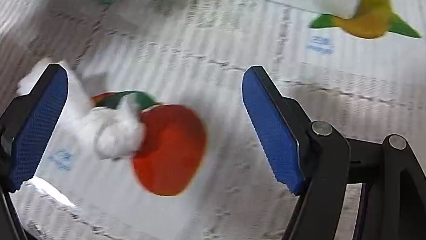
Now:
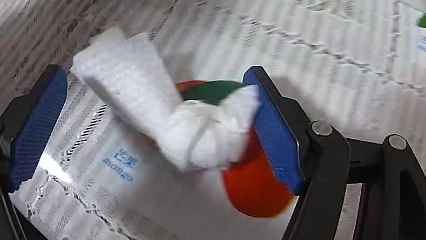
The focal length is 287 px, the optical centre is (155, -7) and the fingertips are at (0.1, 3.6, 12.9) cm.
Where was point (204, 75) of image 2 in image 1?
[114, 88]
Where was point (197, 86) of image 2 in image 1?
[109, 97]
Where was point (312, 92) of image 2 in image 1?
[200, 96]
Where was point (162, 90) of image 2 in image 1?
[78, 101]
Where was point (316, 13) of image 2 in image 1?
[205, 30]
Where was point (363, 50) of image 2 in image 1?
[247, 56]
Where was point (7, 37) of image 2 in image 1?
out of view
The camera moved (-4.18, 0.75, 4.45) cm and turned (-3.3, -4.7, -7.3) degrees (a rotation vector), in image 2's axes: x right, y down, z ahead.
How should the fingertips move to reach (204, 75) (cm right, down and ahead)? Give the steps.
Same point in image 1: (114, 88)
Lens distortion: small
Corrected for the turn = (114, 88) rotated by (3.3, 4.7, 7.3) degrees = (128, 65)
Shift in x = 128 − 204 = -76 px
Pixels from centre = 128 − 155 = -27 px
Depth = (focal length × move right − pixels from centre × move ahead) / shift = (287 × (-4.18) − (-27) × 4.45) / (-76) = (-1199.66 − (-120.15)) / (-76) = -1079.51 / (-76) = 14.2 cm
Right of the camera ≈ 2.5 cm
Down from the camera ≈ 4.2 cm
From the fingertips = (right, down, depth) − fingertips = (2.5, 4.2, 14.2) − (0.1, 3.6, 12.9) = (2.4, 0.6, 1.3) cm
Is that point where the fingertips would close? maybe
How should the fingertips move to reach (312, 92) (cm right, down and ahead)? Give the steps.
Same point in image 1: (200, 96)
Lens distortion: too large to triangulate
Estimated depth ≈ 11.3 cm
Right of the camera ≈ 7.3 cm
Down from the camera ≈ 4.6 cm
From the fingertips = (right, down, depth) − fingertips = (7.3, 4.6, 11.3) − (0.1, 3.6, 12.9) = (7.2, 1.0, -1.6) cm
Is that point where the fingertips would close? no
